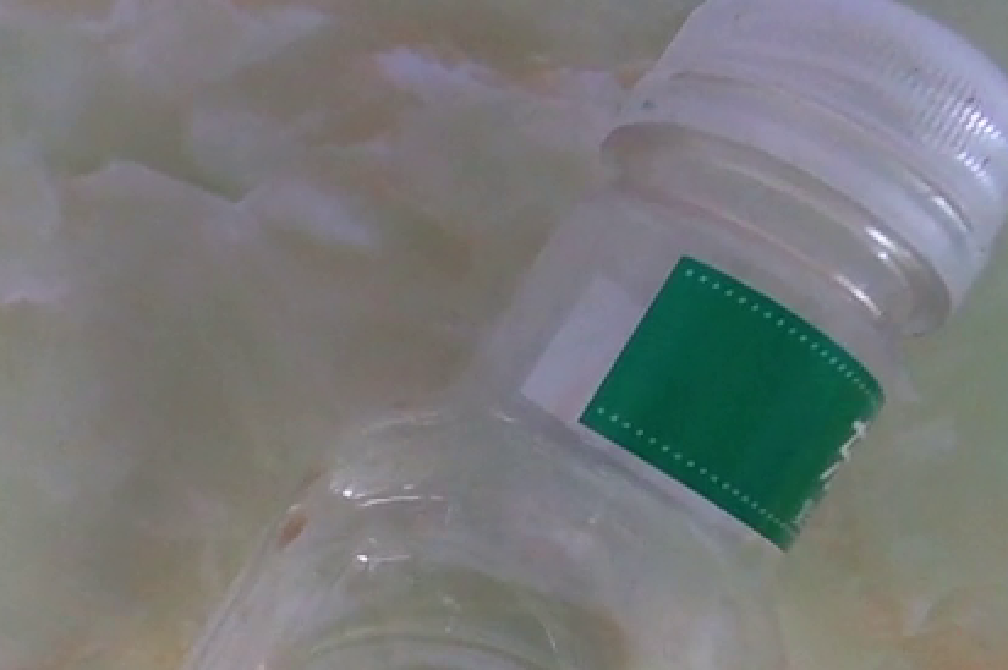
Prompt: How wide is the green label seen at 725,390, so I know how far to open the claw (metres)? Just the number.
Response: 0.025

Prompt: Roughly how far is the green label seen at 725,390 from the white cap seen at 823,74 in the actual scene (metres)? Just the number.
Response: 0.032

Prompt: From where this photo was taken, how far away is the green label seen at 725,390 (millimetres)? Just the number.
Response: 91

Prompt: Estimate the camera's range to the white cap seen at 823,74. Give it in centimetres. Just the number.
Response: 9.2

